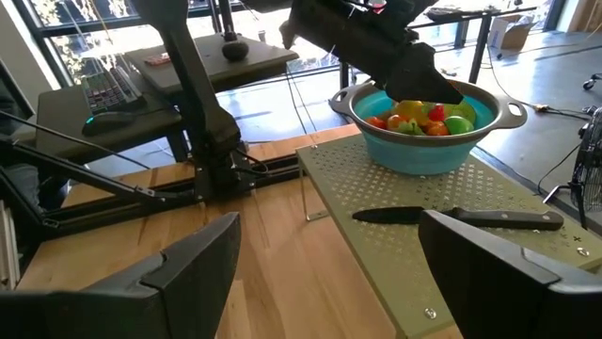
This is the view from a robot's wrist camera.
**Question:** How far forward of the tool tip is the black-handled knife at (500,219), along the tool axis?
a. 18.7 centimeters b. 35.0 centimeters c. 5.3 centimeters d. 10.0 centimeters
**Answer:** a. 18.7 centimeters

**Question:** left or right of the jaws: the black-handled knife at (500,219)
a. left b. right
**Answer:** b. right

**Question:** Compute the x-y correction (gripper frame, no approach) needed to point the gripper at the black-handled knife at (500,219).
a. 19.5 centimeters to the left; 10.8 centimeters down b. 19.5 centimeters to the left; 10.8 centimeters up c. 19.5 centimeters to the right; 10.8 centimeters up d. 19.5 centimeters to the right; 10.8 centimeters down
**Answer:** d. 19.5 centimeters to the right; 10.8 centimeters down

